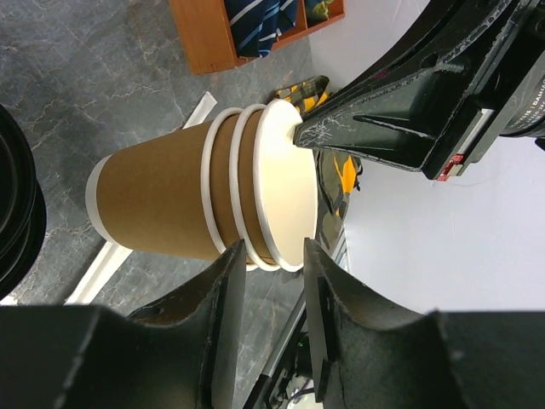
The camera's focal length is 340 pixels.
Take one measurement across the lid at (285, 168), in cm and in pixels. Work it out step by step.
True span ≈ 8.6 cm
Edges: (285, 101), (285, 269)
Span in the image = 269 − 101 = 168 px
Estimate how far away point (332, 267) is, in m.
0.11
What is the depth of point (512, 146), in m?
0.53
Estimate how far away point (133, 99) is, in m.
0.25
